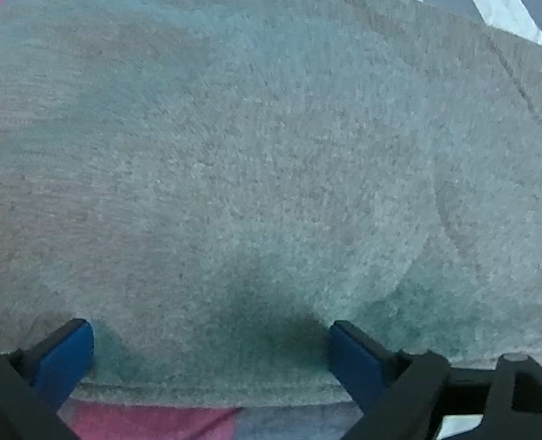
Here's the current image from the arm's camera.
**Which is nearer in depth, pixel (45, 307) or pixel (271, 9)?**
When pixel (45, 307) and pixel (271, 9) are compared by distance to the camera, the closer is pixel (45, 307).

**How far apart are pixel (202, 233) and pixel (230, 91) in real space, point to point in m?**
A string stretched from pixel (202, 233) to pixel (230, 91) would measure 0.067 meters.

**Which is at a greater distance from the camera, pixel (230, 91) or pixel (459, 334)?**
Of pixel (230, 91) and pixel (459, 334), the one with the larger depth is pixel (230, 91).

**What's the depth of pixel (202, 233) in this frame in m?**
In this image, the depth of pixel (202, 233) is roughly 0.177 meters.

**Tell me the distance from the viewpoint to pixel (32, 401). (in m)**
In camera coordinates, pixel (32, 401) has a depth of 0.071 meters.

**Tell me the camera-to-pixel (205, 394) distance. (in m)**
The camera sees pixel (205, 394) at a depth of 0.155 meters.

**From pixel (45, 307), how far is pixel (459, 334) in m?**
The distance from pixel (45, 307) to pixel (459, 334) is 0.161 meters.

